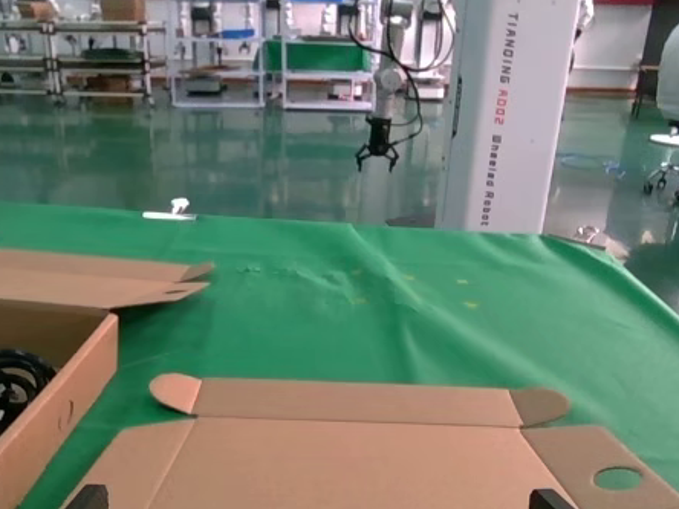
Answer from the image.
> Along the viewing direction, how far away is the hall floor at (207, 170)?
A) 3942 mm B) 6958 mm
A) 3942 mm
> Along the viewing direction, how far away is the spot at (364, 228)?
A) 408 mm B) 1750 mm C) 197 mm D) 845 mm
D) 845 mm
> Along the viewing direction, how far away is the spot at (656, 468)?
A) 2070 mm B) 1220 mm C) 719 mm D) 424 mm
D) 424 mm
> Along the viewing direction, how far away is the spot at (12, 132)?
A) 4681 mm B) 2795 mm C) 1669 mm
A) 4681 mm
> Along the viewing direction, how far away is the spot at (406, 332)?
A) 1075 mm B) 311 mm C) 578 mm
C) 578 mm
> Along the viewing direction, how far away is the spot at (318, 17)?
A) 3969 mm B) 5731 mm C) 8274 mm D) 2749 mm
B) 5731 mm
